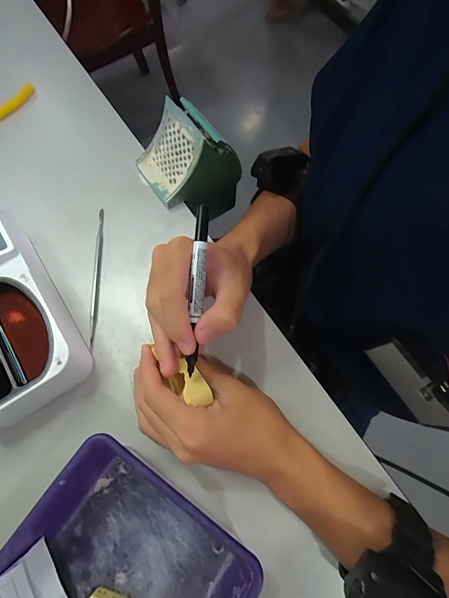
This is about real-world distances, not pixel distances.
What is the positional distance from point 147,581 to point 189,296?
0.235 meters

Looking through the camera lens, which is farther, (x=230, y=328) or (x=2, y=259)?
(x=2, y=259)

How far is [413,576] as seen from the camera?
0.199 metres

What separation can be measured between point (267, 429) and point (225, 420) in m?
0.034

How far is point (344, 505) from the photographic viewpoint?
0.228 metres

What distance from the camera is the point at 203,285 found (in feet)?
0.797

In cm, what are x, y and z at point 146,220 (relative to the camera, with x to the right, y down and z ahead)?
(-9.5, -9.5, 38.7)

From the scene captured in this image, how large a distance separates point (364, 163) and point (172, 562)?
39.4cm

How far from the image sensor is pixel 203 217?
242 millimetres

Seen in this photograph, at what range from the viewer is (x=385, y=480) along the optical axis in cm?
28.0

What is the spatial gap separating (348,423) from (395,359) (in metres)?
0.083

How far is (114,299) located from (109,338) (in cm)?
4.4

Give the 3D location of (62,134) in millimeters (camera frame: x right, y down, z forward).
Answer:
(-289, -295, 570)

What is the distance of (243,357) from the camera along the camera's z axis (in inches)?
12.63

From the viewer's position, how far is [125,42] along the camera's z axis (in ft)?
4.571

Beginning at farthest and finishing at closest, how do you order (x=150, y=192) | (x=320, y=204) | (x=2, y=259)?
1. (x=150, y=192)
2. (x=320, y=204)
3. (x=2, y=259)

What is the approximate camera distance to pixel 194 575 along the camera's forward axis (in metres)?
0.261

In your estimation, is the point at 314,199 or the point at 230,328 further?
the point at 314,199

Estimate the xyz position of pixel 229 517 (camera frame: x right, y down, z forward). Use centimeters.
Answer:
(0.4, 18.7, 27.2)

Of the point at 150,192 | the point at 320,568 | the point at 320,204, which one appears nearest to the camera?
the point at 320,568

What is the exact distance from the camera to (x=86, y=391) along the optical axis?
0.312 metres

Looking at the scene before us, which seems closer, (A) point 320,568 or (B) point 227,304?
(B) point 227,304

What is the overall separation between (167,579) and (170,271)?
0.823ft
